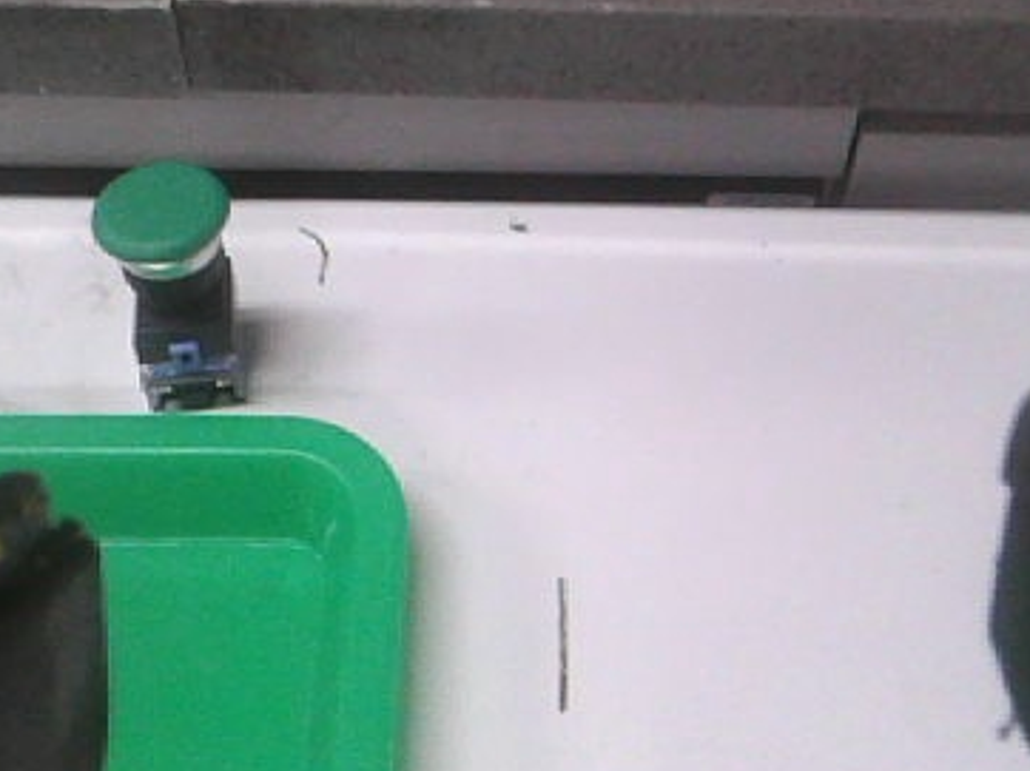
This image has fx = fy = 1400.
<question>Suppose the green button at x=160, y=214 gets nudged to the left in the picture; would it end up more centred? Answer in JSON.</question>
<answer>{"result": "no"}</answer>
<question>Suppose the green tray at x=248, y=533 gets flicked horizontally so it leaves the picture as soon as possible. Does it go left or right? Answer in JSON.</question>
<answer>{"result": "left"}</answer>
